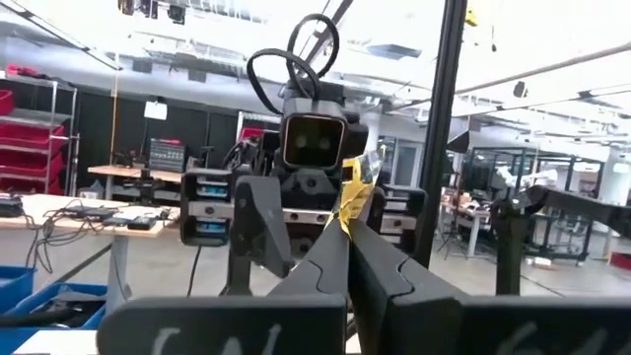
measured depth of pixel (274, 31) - 4.1 m
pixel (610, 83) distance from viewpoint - 4.1 m
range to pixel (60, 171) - 4.0 m
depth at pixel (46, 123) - 3.9 m
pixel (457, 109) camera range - 5.1 m
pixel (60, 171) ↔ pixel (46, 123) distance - 0.6 m
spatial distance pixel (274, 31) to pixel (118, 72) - 2.3 m
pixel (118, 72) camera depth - 4.5 m
